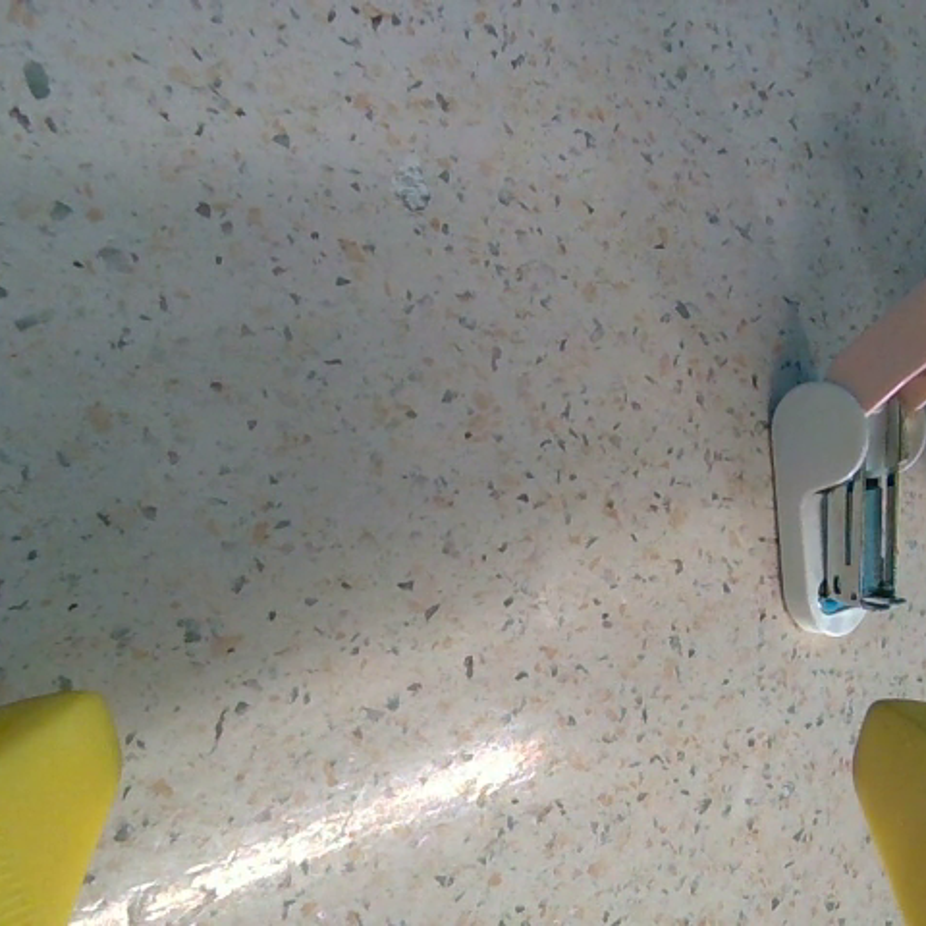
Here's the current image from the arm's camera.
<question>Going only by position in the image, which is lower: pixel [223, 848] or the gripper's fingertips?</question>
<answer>Pixel [223, 848] is lower in the image.</answer>
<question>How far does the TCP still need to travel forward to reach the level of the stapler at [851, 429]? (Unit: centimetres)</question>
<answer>9.1 centimetres along the approach axis.</answer>
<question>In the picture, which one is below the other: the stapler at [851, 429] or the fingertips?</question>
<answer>In the picture, the fingertips are below the stapler at [851, 429].</answer>
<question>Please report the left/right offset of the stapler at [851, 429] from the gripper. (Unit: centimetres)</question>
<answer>I'd say 8.4 centimetres right.</answer>
